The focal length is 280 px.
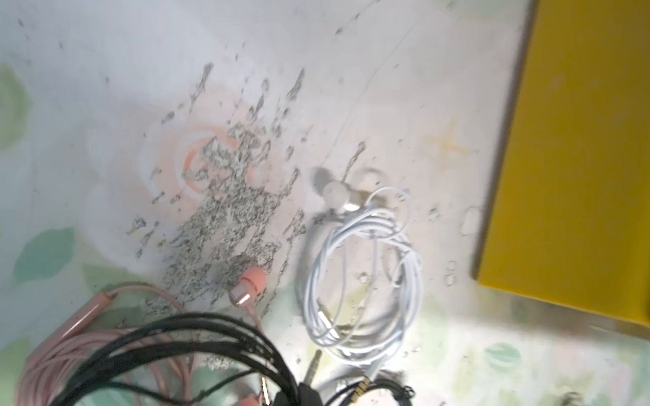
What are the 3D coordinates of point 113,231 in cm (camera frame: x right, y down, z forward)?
(-9.2, 1.1, 11.0)

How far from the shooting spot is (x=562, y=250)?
153 millimetres

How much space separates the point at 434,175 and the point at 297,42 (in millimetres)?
105

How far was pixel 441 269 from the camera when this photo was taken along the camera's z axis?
0.179 metres

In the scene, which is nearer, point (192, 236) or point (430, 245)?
point (192, 236)

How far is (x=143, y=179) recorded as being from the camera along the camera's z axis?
0.116 metres

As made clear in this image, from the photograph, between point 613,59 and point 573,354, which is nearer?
point 613,59

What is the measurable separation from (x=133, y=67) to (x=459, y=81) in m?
0.178

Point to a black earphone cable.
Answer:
(165, 332)

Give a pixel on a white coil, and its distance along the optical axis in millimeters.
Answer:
(363, 280), 157 millimeters

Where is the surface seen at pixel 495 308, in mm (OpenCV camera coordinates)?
(115, 69, 196)

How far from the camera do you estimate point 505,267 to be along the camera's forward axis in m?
0.172

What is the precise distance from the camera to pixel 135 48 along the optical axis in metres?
0.118

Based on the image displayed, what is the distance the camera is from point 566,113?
17.1cm

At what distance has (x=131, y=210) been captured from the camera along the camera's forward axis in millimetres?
113

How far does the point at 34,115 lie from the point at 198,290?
0.092 m

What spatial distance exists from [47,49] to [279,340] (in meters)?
0.154

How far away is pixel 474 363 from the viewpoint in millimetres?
189

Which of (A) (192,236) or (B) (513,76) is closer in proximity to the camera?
(A) (192,236)
